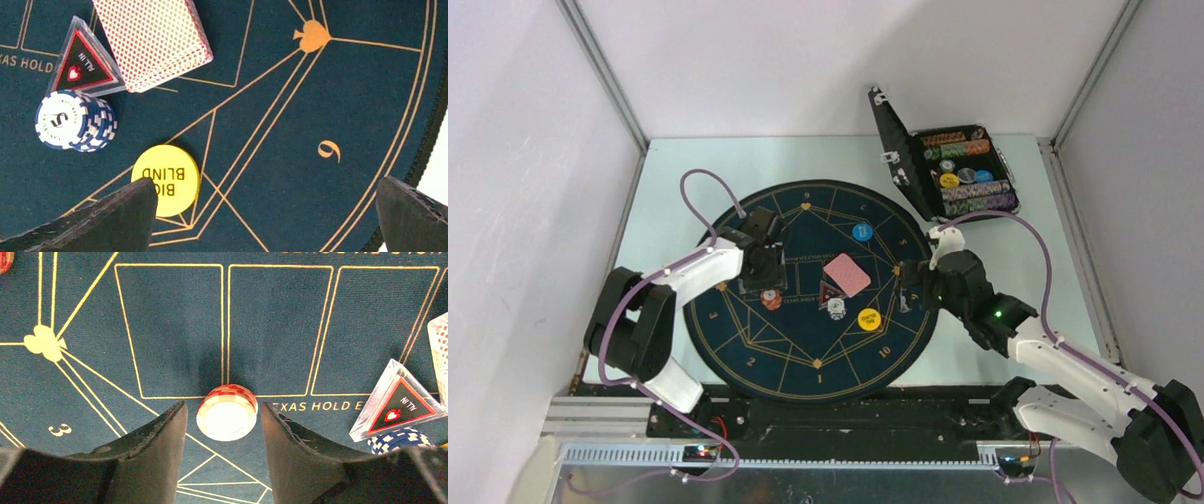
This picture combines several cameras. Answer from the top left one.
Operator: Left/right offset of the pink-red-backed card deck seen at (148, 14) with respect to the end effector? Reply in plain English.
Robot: Seen from the wrist camera, the pink-red-backed card deck seen at (148, 14) is offset from the fingertips by 8.1 centimetres left.
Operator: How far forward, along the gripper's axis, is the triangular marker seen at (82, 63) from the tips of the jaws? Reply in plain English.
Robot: Measured along the approach axis, the fingertips are short of the triangular marker seen at (82, 63) by 14.0 centimetres.
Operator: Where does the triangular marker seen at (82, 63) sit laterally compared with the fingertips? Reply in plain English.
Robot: I need to move sideways to line up with the triangular marker seen at (82, 63), and the move is 13.6 centimetres left.
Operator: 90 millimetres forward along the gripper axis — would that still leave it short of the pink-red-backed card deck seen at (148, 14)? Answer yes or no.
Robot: yes
